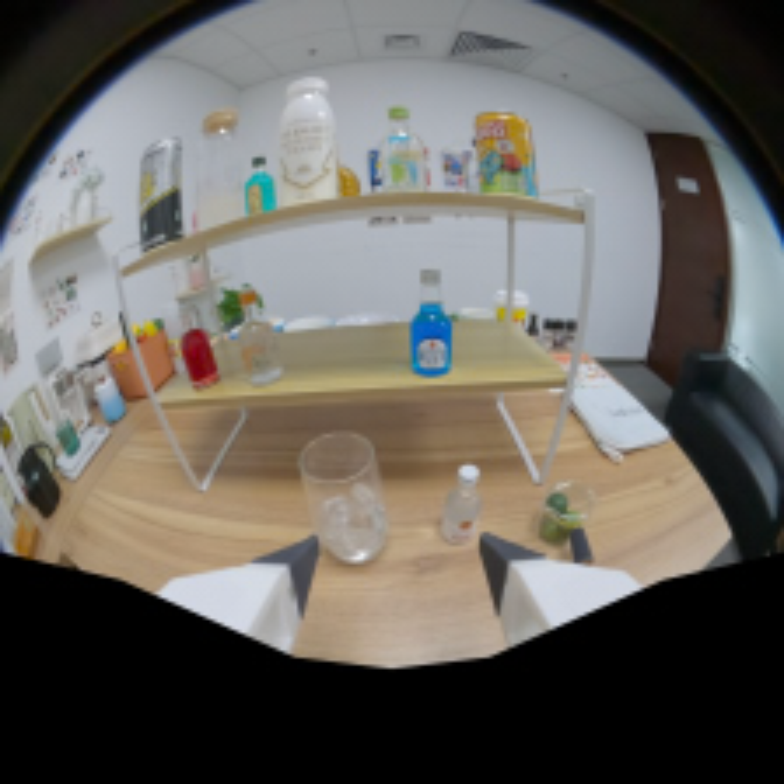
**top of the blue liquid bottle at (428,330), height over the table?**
It reaches 25.3 cm.

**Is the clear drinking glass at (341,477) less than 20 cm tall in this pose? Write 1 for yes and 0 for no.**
1

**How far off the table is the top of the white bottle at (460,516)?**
Its top is 10.0 cm up.

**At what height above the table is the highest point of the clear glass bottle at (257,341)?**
Its top is 22.2 cm up.

